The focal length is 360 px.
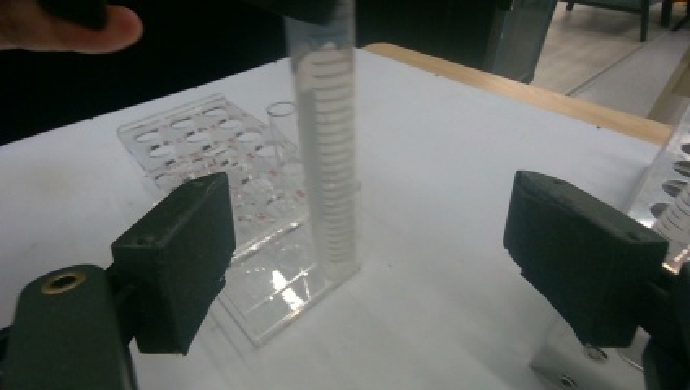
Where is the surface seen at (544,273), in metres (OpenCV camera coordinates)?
(0.047, 0.019, 0.084)

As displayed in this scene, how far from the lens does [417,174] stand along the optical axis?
12.14 inches

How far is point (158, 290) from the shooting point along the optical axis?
0.07m

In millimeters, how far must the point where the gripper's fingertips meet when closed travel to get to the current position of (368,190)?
180

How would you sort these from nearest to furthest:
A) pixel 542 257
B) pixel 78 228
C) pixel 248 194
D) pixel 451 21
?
pixel 542 257 < pixel 248 194 < pixel 78 228 < pixel 451 21

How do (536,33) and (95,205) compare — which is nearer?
(95,205)

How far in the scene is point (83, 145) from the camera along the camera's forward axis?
0.35 meters

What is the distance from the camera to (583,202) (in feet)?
0.25

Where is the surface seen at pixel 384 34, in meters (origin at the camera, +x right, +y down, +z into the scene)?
(0.152, -0.605, 1.334)

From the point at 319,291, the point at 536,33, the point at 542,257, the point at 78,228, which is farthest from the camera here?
the point at 536,33

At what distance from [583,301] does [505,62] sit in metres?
1.79

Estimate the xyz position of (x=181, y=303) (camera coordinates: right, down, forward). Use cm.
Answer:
(-3.2, 2.2, 7.0)

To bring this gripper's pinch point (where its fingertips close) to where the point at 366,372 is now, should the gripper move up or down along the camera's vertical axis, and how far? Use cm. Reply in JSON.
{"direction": "down", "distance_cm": 8.5}

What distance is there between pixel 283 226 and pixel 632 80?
2.73m

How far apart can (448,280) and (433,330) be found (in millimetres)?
37

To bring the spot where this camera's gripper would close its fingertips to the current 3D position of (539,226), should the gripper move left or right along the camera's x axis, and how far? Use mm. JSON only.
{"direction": "right", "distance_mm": 38}

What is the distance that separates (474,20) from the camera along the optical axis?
51.77 inches

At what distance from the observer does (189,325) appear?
73 mm

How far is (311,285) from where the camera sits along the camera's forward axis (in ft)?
0.72

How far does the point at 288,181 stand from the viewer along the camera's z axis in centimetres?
19.1

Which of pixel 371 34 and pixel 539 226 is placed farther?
pixel 371 34

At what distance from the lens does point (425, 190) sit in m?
0.29

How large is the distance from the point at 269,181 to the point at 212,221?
0.11 metres

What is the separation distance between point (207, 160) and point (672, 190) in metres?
0.25

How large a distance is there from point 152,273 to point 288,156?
0.14 metres

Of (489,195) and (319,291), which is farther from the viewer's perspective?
(489,195)

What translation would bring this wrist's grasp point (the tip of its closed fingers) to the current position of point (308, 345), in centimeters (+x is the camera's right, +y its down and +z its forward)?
(-2.9, 7.6, 8.1)
